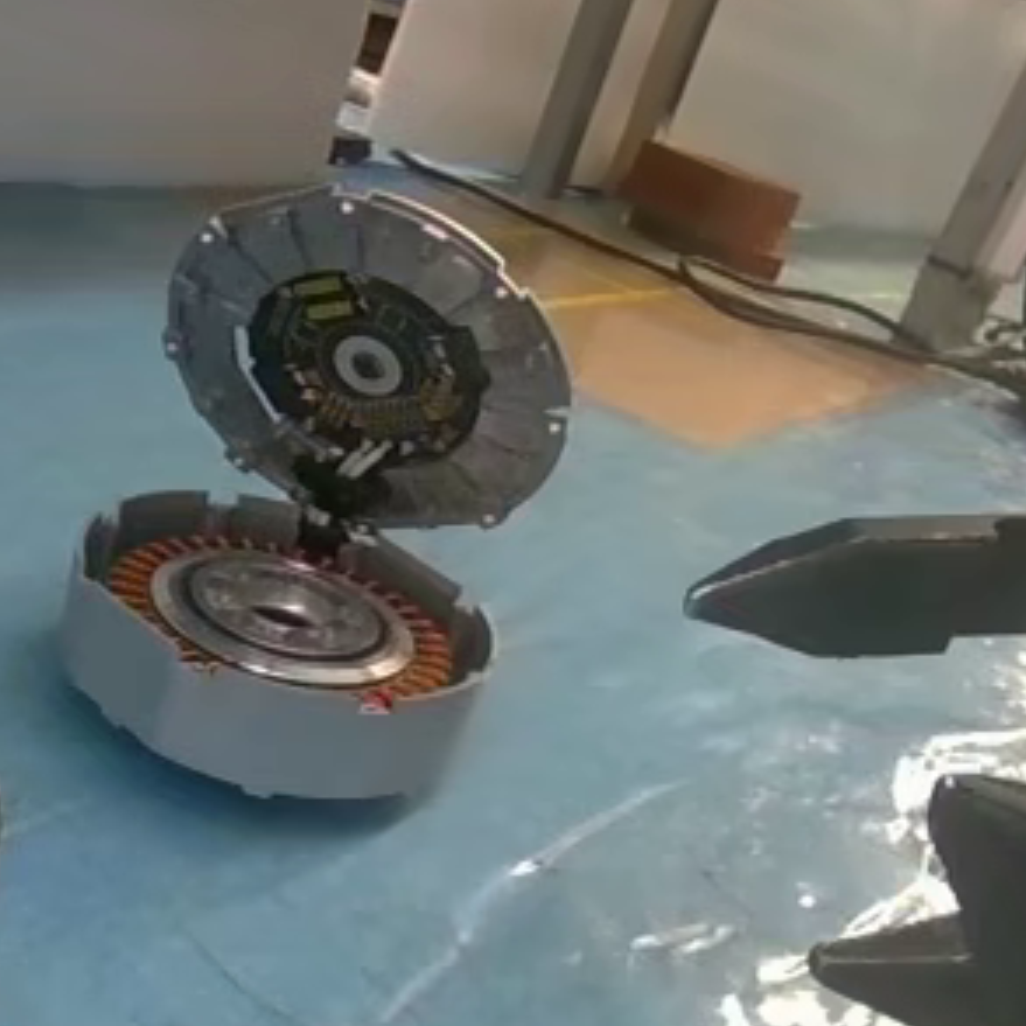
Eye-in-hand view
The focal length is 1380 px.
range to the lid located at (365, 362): 30.3 centimeters
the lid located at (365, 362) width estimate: 9.3 centimeters
